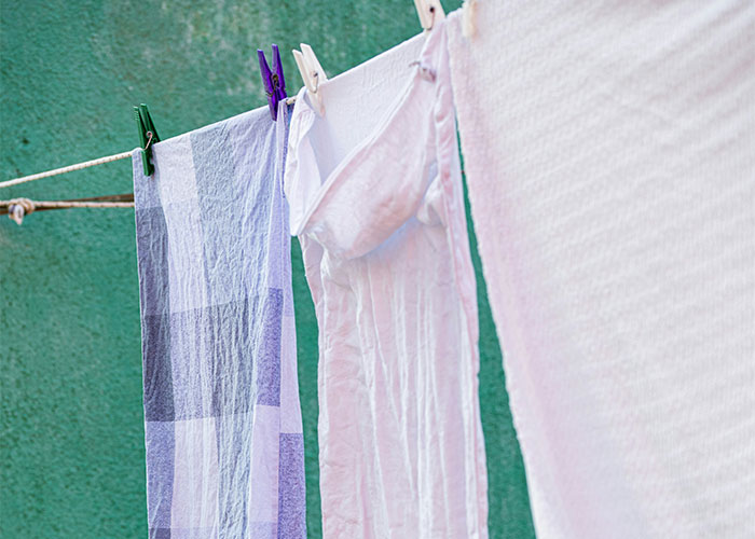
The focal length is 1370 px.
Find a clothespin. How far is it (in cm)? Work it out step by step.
Pixel: (273, 80)
Endpoints: (273, 43), (276, 119)
Apparent size = sqrt((276 - 273)**2 + (119 - 43)**2) = 76 px
Physical size ~ 7.2 cm
Depth = focal length * physical size / apparent size = 1370 * 7.2 / 76 = 129.8 cm
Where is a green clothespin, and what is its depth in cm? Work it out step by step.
Pixel: (146, 136)
Endpoints: (141, 104), (150, 175)
Apparent size = sqrt((150 - 141)**2 + (175 - 104)**2) = 72 px
Physical size ~ 7.4 cm
Depth = focal length * physical size / apparent size = 1370 * 7.4 / 72 = 140.8 cm
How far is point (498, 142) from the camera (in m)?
1.07
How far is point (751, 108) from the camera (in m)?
0.96
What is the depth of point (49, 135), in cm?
183.0
